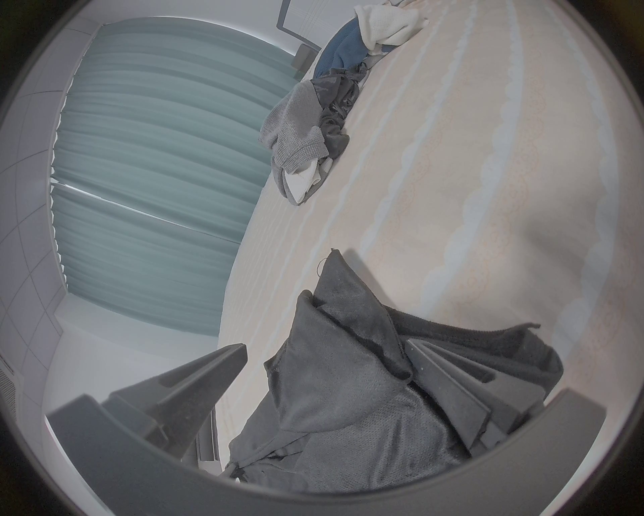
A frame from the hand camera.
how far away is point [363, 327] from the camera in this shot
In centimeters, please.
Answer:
11.4 cm.
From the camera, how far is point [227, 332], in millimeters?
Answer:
738 mm.
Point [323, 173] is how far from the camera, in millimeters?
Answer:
268 mm.
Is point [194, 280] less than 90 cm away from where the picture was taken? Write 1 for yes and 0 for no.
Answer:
0
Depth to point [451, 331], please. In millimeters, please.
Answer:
77 mm.
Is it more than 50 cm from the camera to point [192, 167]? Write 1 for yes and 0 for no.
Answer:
1
